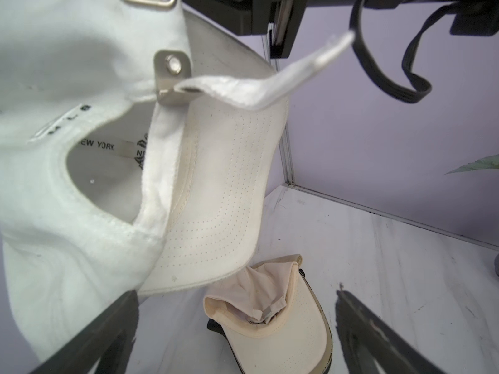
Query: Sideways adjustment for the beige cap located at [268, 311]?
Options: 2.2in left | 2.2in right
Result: 2.2in right
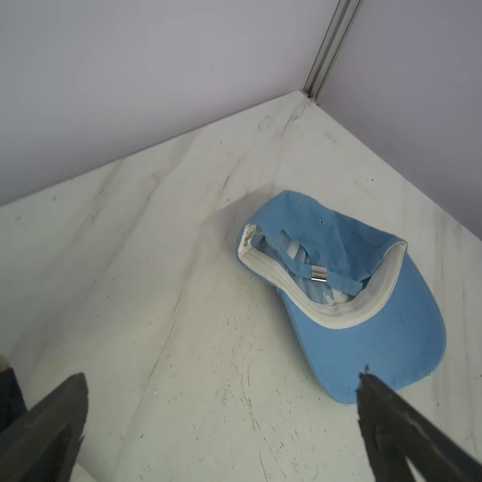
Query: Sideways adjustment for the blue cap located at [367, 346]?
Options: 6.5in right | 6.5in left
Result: 6.5in right
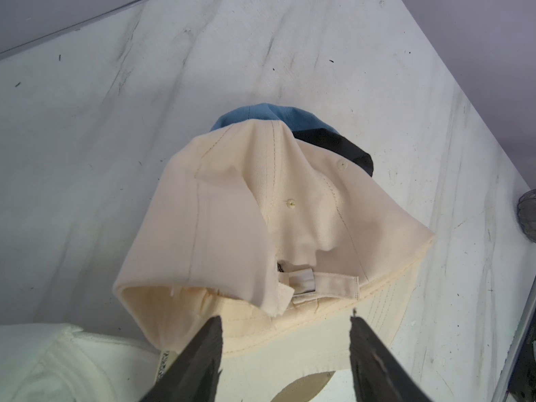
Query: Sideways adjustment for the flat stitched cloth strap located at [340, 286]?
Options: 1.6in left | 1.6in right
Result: 1.6in right
